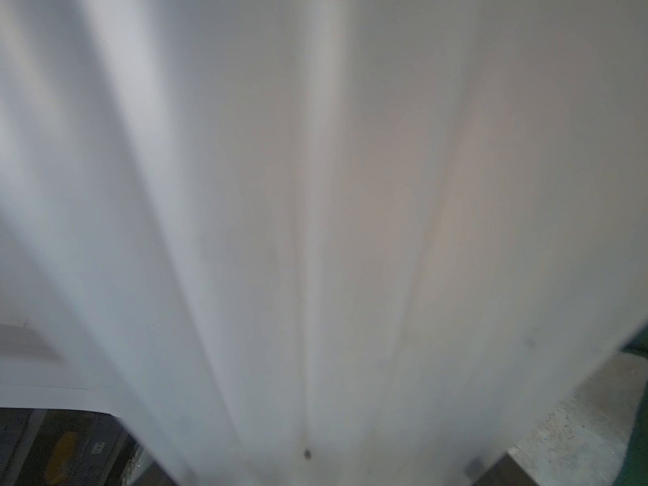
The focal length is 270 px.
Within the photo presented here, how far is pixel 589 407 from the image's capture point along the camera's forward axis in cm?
15.2

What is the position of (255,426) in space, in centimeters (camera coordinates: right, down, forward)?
(-3.1, 7.9, 12.3)

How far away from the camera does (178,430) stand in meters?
0.14

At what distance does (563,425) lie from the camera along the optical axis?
158mm

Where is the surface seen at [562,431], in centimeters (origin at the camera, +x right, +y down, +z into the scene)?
(14.6, 10.7, 15.7)

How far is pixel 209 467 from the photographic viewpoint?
64 mm

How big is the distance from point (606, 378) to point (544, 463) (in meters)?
0.06

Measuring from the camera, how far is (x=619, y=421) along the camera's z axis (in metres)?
0.14

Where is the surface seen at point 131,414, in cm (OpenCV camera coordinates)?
(-10.3, 8.6, 14.6)

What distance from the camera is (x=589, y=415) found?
0.15 metres

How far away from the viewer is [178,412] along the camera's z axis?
0.14 m

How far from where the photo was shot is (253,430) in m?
0.12

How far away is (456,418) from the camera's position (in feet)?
0.35
